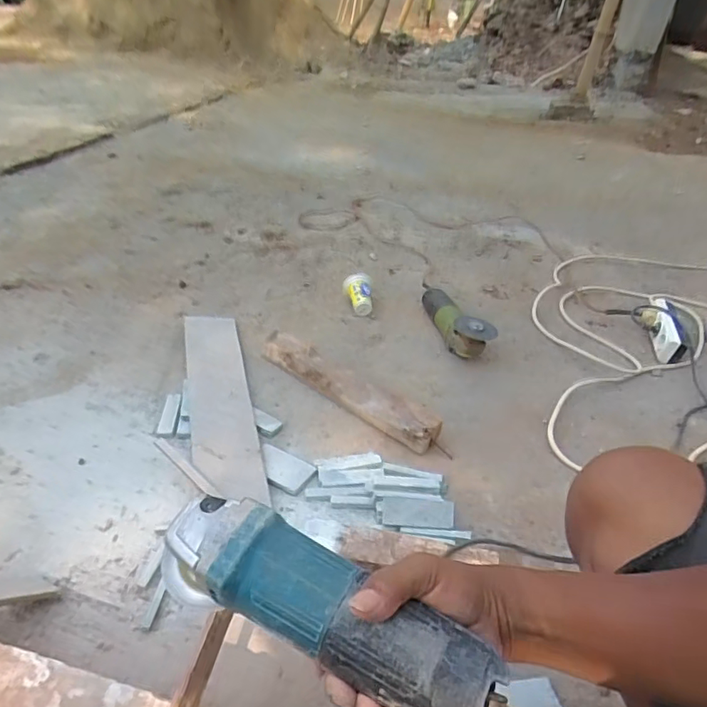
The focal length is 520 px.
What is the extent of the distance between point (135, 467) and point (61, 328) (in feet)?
1.510

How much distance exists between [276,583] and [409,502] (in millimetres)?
444

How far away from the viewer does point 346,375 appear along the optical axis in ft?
3.107

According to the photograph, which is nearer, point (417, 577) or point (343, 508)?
point (417, 577)

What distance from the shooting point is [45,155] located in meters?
2.122

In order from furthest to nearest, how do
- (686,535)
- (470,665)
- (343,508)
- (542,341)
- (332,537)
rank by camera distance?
1. (542,341)
2. (343,508)
3. (332,537)
4. (686,535)
5. (470,665)

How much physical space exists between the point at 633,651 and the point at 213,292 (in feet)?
3.619

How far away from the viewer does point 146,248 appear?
144.0 centimetres

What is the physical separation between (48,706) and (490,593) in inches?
15.32

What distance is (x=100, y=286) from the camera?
4.052 feet

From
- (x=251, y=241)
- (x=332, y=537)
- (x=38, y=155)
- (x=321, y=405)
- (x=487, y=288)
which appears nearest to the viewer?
(x=332, y=537)

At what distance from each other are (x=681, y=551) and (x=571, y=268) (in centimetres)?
116.9

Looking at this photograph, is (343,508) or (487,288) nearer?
(343,508)

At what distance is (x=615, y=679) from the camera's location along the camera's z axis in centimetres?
32.1

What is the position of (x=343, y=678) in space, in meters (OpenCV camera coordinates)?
(-0.006, 0.195, 0.314)

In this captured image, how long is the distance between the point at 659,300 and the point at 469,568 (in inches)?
45.32

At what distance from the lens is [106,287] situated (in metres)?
1.240

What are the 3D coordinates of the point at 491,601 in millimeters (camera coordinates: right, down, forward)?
(90, 161, 340)

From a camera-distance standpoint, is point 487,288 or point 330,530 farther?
point 487,288

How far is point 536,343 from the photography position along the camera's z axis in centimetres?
114.0

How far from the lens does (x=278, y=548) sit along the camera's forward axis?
345mm

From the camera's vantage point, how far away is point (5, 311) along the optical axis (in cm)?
112.9

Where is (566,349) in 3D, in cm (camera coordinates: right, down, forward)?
(45.9, -0.8, 112.5)
